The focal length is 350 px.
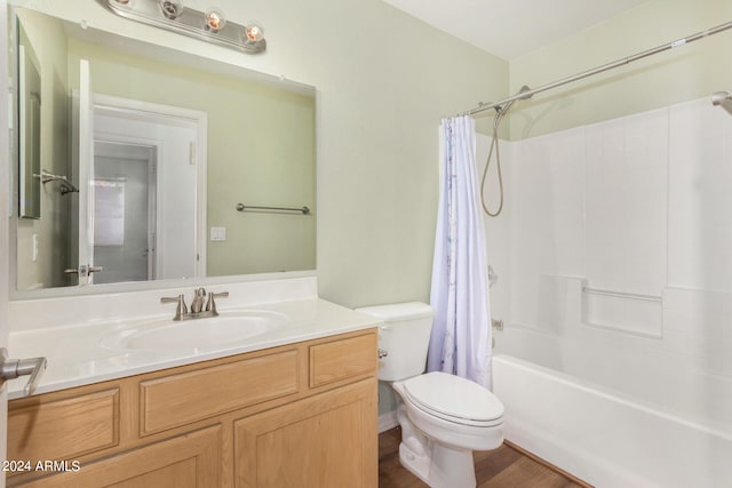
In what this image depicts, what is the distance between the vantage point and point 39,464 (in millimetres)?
747

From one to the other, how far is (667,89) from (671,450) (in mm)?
1846

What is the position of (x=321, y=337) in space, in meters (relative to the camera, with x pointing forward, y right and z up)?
(1.16, -0.15, -0.31)

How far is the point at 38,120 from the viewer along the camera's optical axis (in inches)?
44.7

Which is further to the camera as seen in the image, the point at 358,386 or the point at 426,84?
the point at 426,84

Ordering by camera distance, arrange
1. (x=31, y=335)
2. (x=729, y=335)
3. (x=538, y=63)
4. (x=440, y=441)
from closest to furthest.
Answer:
1. (x=31, y=335)
2. (x=440, y=441)
3. (x=729, y=335)
4. (x=538, y=63)

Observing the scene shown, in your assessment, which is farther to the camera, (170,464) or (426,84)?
(426,84)

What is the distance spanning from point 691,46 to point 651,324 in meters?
1.54

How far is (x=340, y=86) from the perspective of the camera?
71.1 inches

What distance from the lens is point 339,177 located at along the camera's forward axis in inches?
70.9

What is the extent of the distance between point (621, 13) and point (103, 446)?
312 cm

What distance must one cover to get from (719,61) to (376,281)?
2.12 metres

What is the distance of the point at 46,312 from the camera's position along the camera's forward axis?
1.13 m

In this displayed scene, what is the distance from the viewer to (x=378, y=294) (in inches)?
77.1

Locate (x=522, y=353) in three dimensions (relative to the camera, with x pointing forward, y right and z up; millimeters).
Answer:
(2461, 1100, -774)

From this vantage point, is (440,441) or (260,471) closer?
(260,471)

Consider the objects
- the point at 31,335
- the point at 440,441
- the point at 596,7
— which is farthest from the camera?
the point at 596,7

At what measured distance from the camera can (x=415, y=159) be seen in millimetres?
2105

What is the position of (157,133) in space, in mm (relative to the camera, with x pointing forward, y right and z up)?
(1353, -809, 430)

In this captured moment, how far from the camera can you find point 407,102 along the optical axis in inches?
81.0

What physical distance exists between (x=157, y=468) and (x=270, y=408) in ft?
0.99

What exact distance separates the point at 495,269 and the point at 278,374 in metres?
1.92

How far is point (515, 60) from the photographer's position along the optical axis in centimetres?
264
